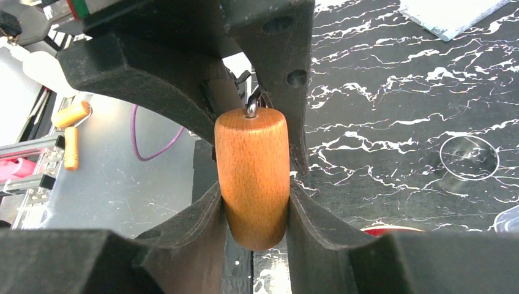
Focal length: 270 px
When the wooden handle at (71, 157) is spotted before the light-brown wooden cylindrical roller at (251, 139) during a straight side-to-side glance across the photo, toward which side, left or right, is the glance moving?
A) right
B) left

A) right

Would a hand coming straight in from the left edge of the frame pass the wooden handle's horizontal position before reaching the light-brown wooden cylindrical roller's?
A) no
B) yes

B) yes

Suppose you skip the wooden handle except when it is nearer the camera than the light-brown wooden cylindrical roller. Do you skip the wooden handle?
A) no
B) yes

B) yes

